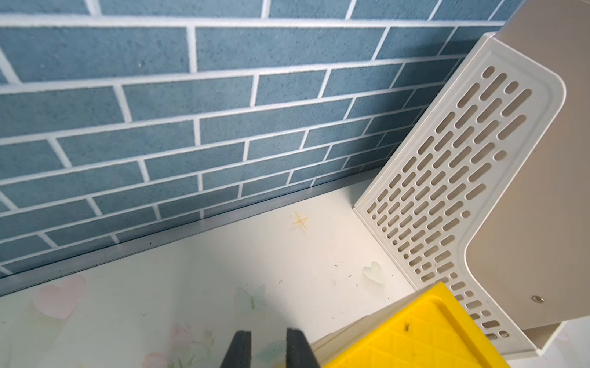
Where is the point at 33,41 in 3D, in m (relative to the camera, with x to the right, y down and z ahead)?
(-0.169, -0.087, 0.145)

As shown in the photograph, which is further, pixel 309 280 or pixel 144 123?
pixel 309 280

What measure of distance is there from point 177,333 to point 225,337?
0.057 m

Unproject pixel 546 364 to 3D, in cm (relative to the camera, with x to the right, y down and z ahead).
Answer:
(35.6, 24.2, 38.4)

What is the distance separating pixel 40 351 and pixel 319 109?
1.355 ft

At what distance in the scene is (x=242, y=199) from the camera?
0.405 metres

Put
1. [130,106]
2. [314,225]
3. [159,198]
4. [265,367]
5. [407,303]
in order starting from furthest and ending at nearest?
[314,225] > [159,198] > [265,367] > [130,106] > [407,303]

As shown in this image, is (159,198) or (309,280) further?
(309,280)

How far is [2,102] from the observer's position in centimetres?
15.6

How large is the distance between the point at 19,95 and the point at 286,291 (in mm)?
325

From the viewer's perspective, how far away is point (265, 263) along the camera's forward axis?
0.350 metres

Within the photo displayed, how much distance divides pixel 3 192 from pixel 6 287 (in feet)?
0.497

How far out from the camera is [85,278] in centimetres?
27.4

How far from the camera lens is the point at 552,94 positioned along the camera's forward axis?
236 mm

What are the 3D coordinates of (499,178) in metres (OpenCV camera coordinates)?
(0.209, -0.004, 0.281)

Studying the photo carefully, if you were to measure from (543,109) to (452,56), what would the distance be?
0.195 metres

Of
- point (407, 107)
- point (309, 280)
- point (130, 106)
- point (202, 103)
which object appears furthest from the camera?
point (407, 107)

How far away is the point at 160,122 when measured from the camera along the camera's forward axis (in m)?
0.230

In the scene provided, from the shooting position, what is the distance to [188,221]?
374 millimetres

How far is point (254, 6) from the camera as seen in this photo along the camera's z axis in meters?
0.204

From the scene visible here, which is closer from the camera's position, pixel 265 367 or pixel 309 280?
pixel 265 367

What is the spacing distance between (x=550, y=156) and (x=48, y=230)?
51.8cm

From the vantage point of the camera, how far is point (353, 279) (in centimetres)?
37.5
